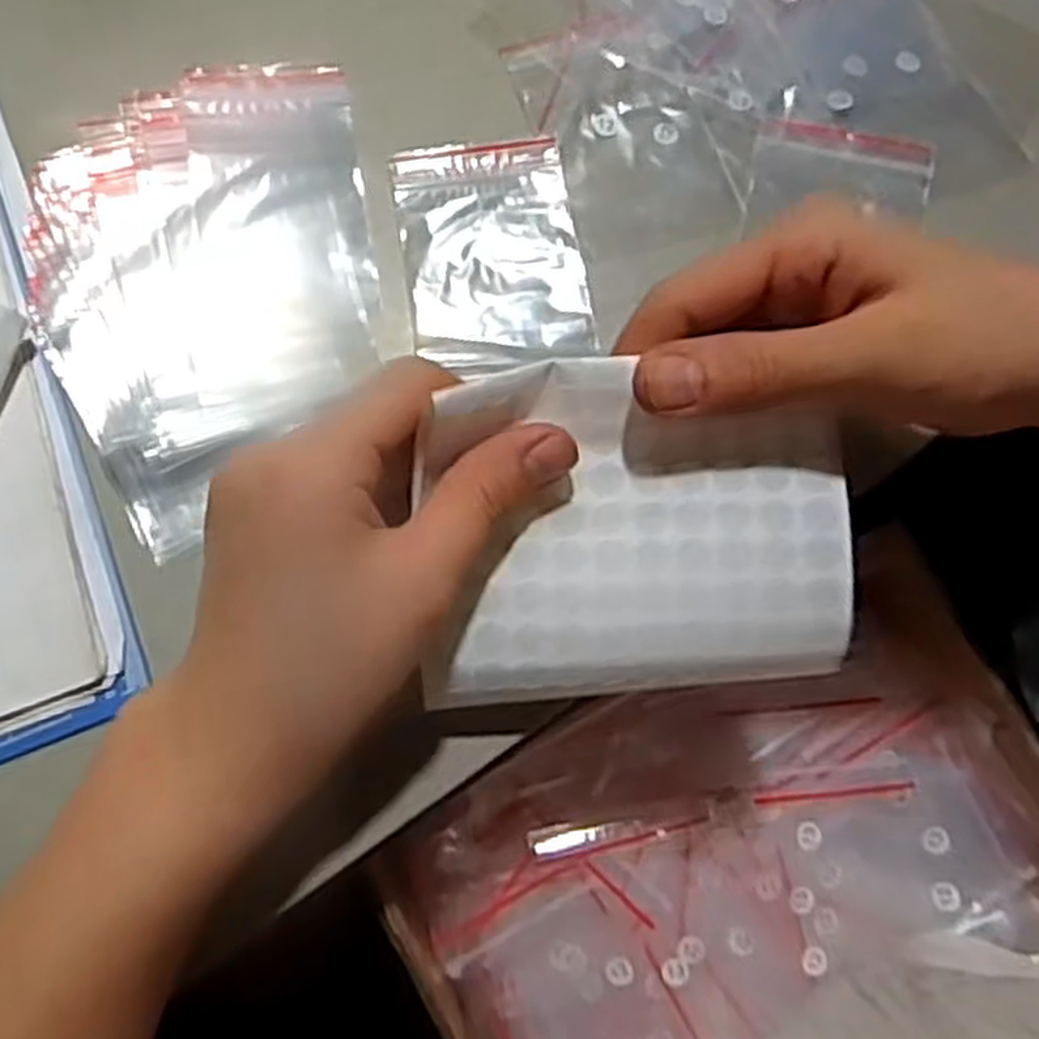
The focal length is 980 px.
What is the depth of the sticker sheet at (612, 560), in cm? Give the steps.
Endpoints: (416, 514), (849, 514)
Actual size ≈ 12.4 cm
Size in the image = 849 − 416 = 433 px
Distance = focal length × actual size ÷ size in the image = 980 × 12.4 ÷ 433 = 28.1 cm
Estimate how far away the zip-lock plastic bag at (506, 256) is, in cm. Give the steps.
Endpoints: (473, 144), (509, 368)
Actual size ≈ 8.8 cm
Size in the image = √((509 − 473)² + (368 − 144)²) = 227 px
Distance = focal length × actual size ÷ size in the image = 980 × 8.8 ÷ 227 = 38.0 cm
